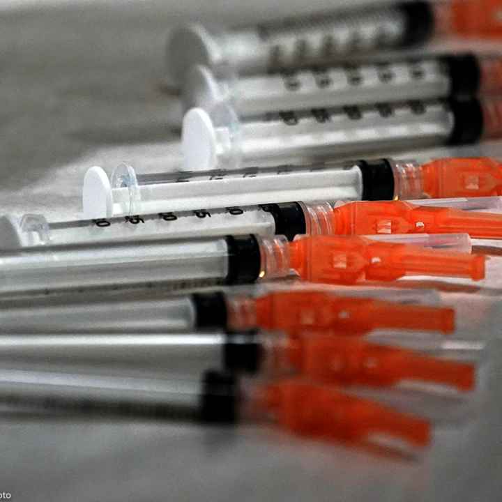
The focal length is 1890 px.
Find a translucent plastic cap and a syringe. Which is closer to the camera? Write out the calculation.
Translucent plastic cap: at (345, 313), depth ≈ 35.2 cm
Syringe: at (202, 220), depth ≈ 39.6 cm
Depths: 35.2 < 39.6
Closer: translucent plastic cap
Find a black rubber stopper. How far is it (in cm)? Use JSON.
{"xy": [243, 259], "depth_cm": 37.5}
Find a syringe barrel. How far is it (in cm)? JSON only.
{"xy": [324, 133], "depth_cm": 45.6}
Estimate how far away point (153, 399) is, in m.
0.33
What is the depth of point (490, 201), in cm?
40.4
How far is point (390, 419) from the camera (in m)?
0.33
